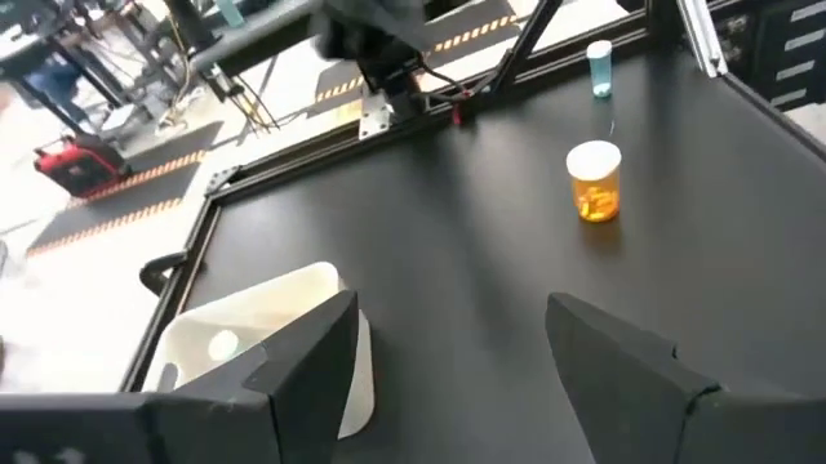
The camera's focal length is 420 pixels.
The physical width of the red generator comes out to 18.9 inches.
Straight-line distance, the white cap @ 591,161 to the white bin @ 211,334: 16.2 inches.
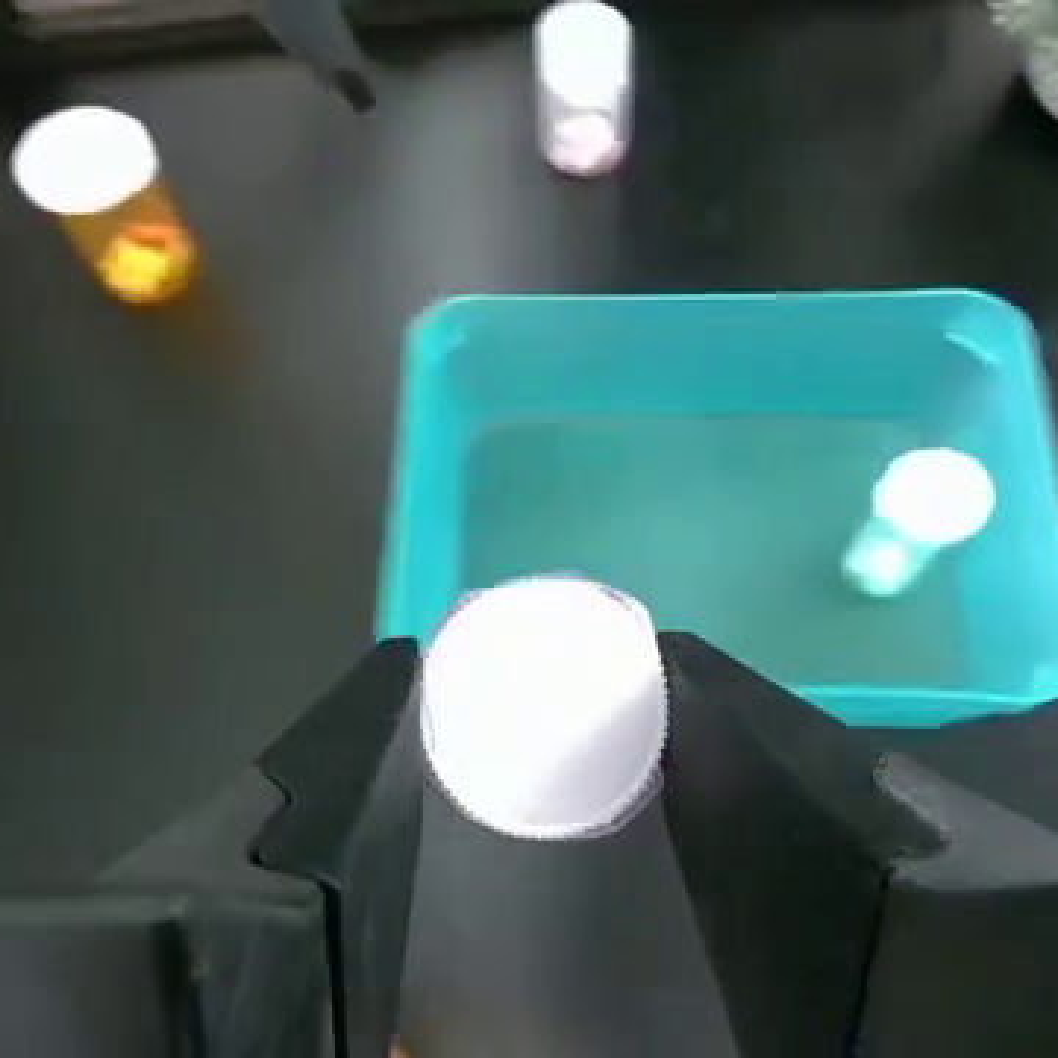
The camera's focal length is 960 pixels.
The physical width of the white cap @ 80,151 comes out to 2.0 inches.
